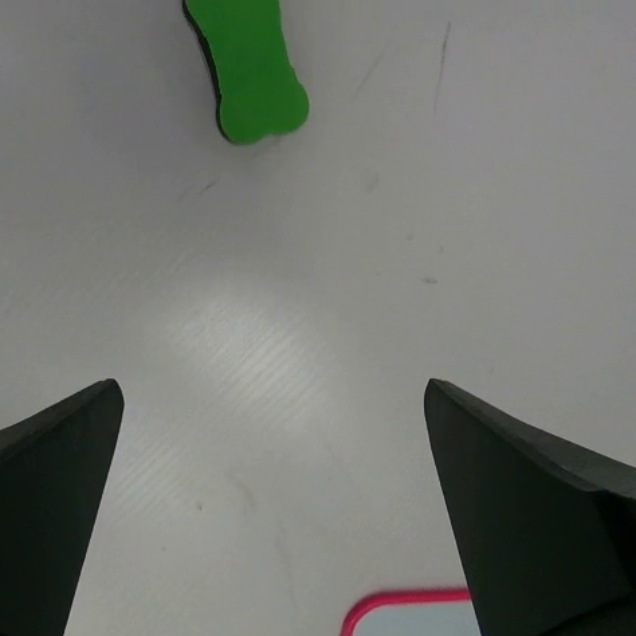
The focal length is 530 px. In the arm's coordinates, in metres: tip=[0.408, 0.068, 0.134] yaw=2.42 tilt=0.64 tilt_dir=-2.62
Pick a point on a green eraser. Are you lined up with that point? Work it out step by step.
Green eraser: pixel (263, 101)
Where the gripper would land if lowered vertically: (214, 293)
Offset right in the picture: about 0.024 m
Offset up in the picture: about 0.092 m
Picture right, in the arm's axes = (cos(yaw), sin(yaw)) = (cos(2.42), sin(2.42)) = (-0.751, 0.661)
Picture up, in the arm's axes = (-sin(yaw), cos(yaw)) = (-0.661, -0.751)
Move = offset right * picture right + offset up * picture up = 0.024 * (-0.751, 0.661) + 0.092 * (-0.661, -0.751) = (-0.079, -0.053) m
New position = tip + move = (0.408, 0.068) + (-0.079, -0.053) = (0.329, 0.015) m
Length of the move = sqrt((-0.079)^2 + (-0.053)^2) = 0.095 m
Lined up (within 0.02 m)? 0.095 >= 0.02, so no
